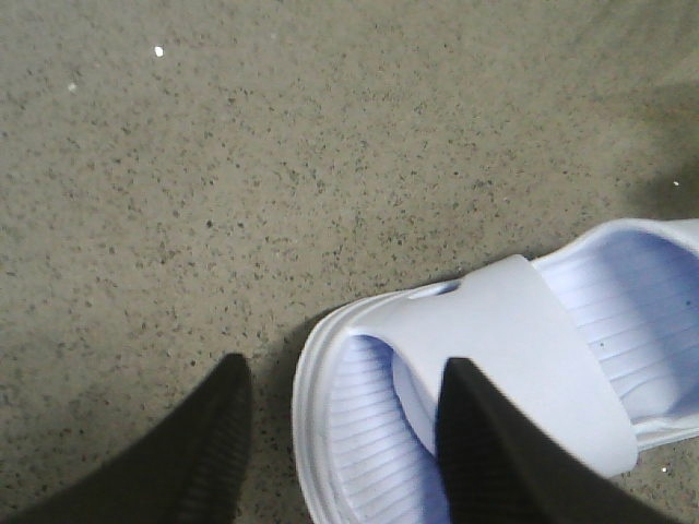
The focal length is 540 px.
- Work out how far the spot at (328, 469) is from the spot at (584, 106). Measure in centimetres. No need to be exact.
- 37 cm
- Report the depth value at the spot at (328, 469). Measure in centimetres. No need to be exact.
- 17 cm
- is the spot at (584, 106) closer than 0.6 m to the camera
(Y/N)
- Y
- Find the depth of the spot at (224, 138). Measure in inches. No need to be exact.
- 11 in
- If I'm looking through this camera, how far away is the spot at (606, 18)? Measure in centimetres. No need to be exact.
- 53 cm
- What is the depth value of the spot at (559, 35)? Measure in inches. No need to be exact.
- 19 in
